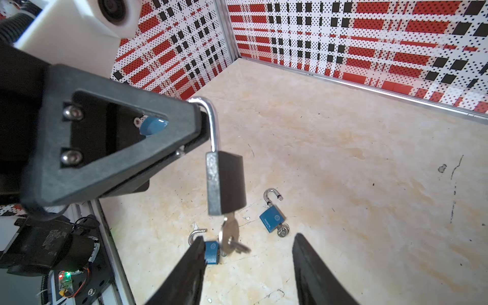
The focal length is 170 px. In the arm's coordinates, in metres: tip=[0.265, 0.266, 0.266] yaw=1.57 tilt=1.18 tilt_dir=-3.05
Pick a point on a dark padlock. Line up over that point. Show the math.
Dark padlock: at (229, 168)
Spot straight below the gripper: (245, 246)
Error right in the image ≈ -0.001 m
Error up in the image ≈ 0.027 m
Image right, in the arm's axes = (cos(yaw), sin(yaw)) = (cos(1.57), sin(1.57)) = (0.001, 1.000)
Image up, in the arm's axes = (-sin(yaw), cos(yaw)) = (-1.000, 0.001)
Move = error right · image right + error up · image up = -0.001 · (0.001, 1.000) + 0.027 · (-1.000, 0.001) = (-0.027, -0.001) m
New position = tip + move = (0.265, 0.266) + (-0.027, -0.001) = (0.238, 0.265) m
Length of the move = √((-0.027)² + (-0.001)²) = 0.027 m
Lined up to begin with (within 0.02 m)? 0.027 ≥ 0.02, so no
